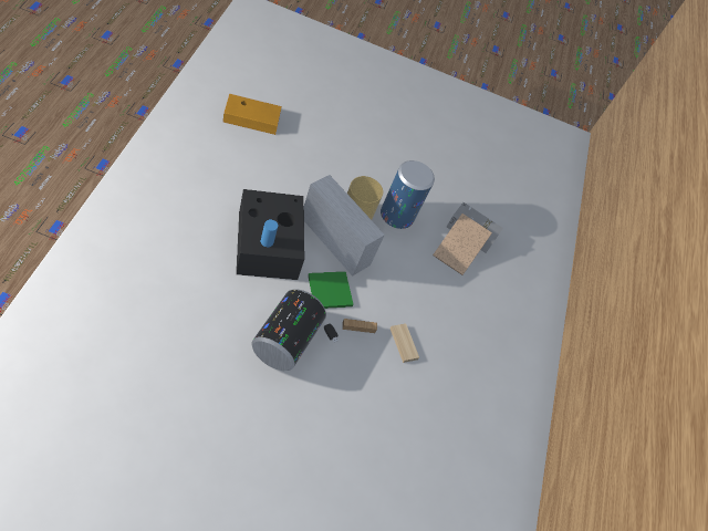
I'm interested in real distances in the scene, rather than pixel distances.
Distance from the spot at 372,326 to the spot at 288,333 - 168 millimetres
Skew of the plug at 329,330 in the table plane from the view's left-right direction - 60 deg
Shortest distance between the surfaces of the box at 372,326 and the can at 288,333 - 38 millimetres
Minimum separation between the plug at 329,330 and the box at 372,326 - 14 millimetres
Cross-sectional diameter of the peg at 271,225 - 21 millimetres
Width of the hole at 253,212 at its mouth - 18 millimetres
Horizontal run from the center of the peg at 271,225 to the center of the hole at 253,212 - 60 millimetres
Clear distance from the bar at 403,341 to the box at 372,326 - 26 millimetres
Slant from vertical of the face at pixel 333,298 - 90 deg
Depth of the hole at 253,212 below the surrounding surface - 8 millimetres
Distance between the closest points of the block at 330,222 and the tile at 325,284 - 8 millimetres
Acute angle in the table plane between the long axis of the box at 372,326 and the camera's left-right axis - 0 deg
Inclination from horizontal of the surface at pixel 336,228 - 90 deg
